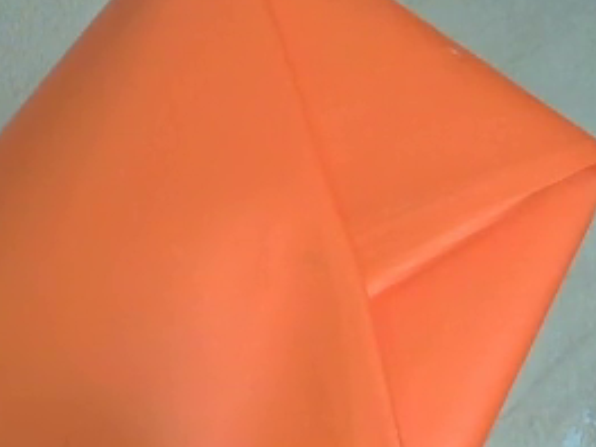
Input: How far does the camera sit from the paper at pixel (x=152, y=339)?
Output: 9.3 cm or so.
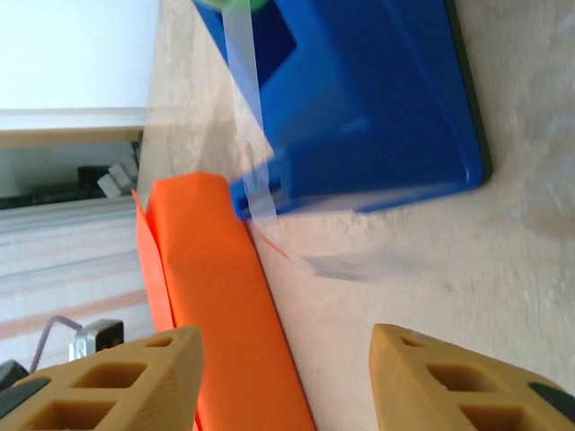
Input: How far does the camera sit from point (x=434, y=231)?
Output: 13.2 cm or so.
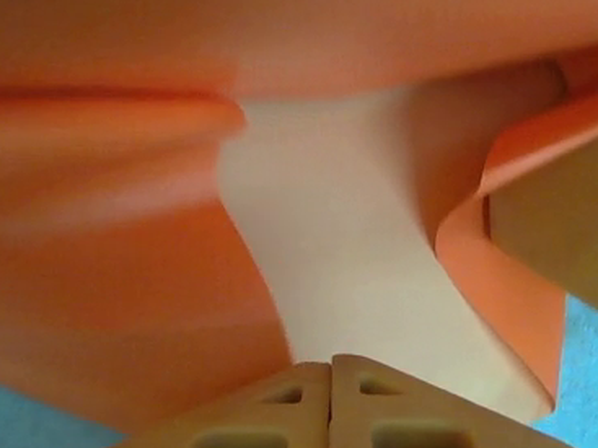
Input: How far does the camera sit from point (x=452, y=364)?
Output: 11.9 cm or so.
